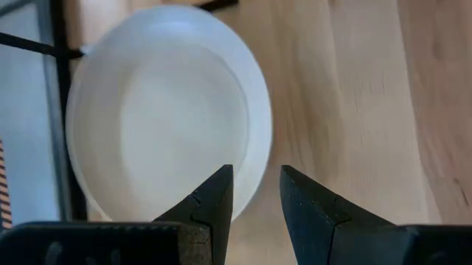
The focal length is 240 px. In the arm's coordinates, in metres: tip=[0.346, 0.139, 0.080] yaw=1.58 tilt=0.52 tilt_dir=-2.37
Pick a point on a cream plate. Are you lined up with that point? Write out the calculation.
Cream plate: pixel (163, 110)
Going straight down, the gripper lands at: (292, 160)
Error right in the image ≈ -0.121 m
Error up in the image ≈ 0.045 m
Image right, in the arm's axes = (cos(yaw), sin(yaw)) = (cos(1.58), sin(1.58)) = (-0.009, 1.000)
Image up, in the arm's axes = (-sin(yaw), cos(yaw)) = (-1.000, -0.009)
Move = error right · image right + error up · image up = -0.121 · (-0.009, 1.000) + 0.045 · (-1.000, -0.009) = (-0.044, -0.121) m
New position = tip + move = (0.346, 0.139) + (-0.044, -0.121) = (0.302, 0.018) m
Length of the move = √((-0.044)² + (-0.121)²) = 0.129 m
Lined up (within 0.02 m)? 0.129 ≥ 0.02, so no
